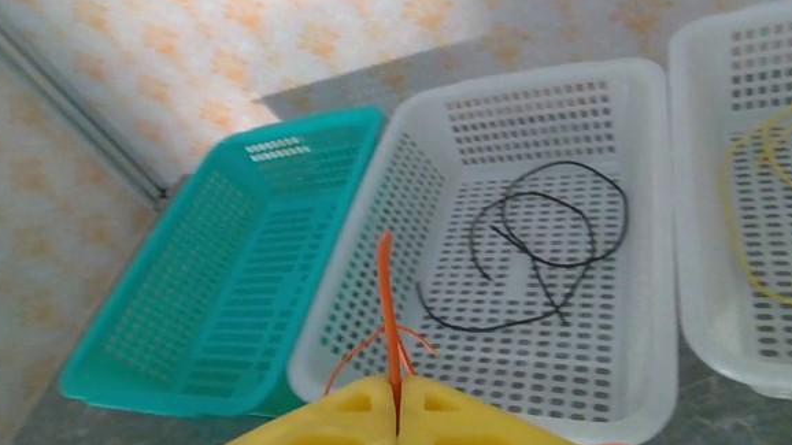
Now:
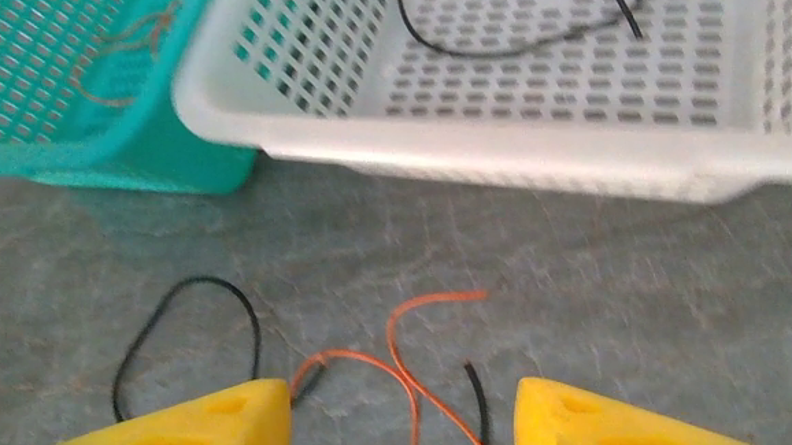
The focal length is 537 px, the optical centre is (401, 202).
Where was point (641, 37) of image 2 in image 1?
[566, 324]
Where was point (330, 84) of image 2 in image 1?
[374, 350]
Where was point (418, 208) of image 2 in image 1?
hidden
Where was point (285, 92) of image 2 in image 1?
[348, 361]
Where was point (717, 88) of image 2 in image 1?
[610, 360]
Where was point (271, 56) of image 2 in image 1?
[341, 340]
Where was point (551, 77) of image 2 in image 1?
[513, 347]
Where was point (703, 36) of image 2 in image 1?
[602, 325]
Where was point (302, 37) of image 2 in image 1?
[358, 323]
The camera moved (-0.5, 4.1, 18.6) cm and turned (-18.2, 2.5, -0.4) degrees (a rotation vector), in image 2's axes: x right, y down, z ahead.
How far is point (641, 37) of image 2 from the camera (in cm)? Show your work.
Same point in image 1: (566, 324)
Lens distortion: small
Without the rotation = (566, 324) rotated by (18.2, -2.5, 0.4) degrees = (537, 152)
Shift in y = 152 - 37 = 115 px
Pixels from centre = 152 - 202 = -50 px
Depth = (focal length * move down - pixels from centre * move ahead) / shift = (537 * 4.1 - (-50) * 18.6) / 115 = (2201.7 - (-930)) / 115 = 3131.7 / 115 = 27.2 cm
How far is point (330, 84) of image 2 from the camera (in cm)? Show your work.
Same point in image 1: (374, 350)
Lens distortion: small
Without the rotation = (374, 350) rotated by (18.2, -2.5, 0.4) degrees = (351, 176)
Shift in y = 176 - 84 = 92 px
Pixels from centre = 176 - 202 = -26 px
Depth = (focal length * move down - pixels from centre * move ahead) / shift = (537 * 4.1 - (-26) * 18.6) / 92 = (2201.7 - (-483.6)) / 92 = 2685.3 / 92 = 29.2 cm
